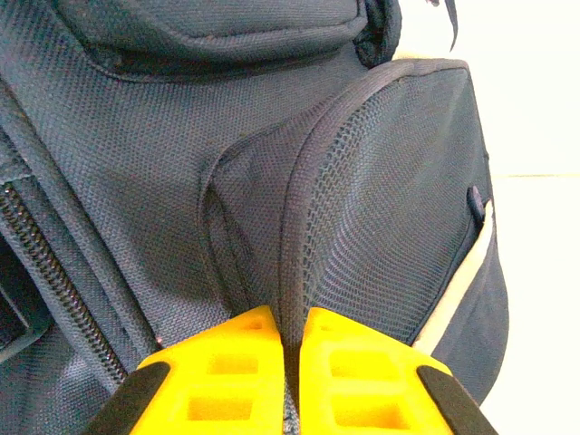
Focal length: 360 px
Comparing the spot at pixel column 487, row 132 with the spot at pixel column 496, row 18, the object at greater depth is the spot at pixel column 487, row 132.
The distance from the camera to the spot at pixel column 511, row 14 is 45 cm.
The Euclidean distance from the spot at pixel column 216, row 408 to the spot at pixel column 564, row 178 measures 83 cm.
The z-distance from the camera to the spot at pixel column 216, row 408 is 6 cm.
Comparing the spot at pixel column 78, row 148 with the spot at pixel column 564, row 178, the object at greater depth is the spot at pixel column 564, row 178.
